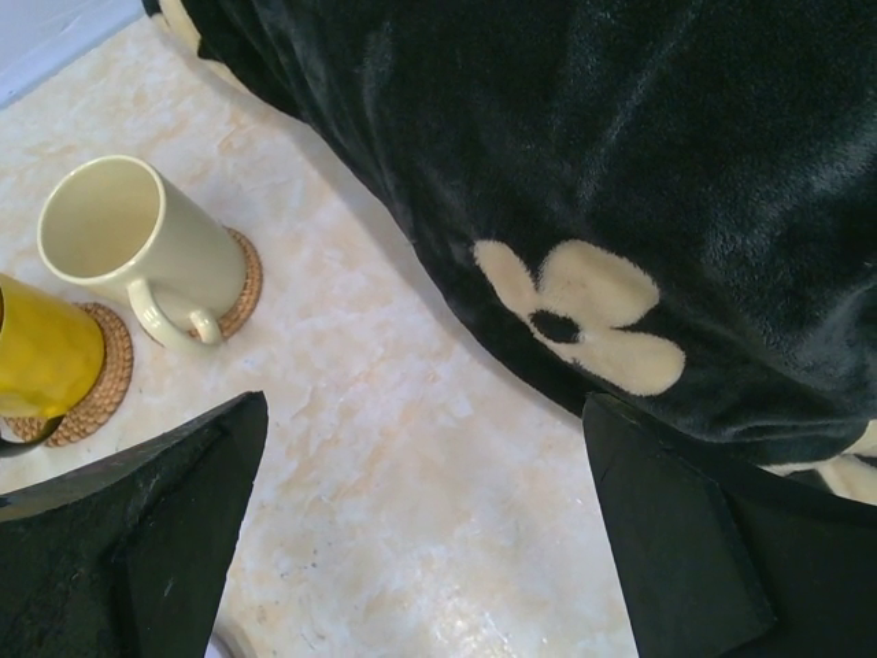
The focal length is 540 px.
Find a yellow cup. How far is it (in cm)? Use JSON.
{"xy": [50, 339], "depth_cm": 33.0}
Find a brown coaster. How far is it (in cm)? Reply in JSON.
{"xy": [99, 405], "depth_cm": 37.4}
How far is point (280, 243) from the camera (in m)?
0.394
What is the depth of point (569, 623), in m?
0.298
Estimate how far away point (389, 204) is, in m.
0.333
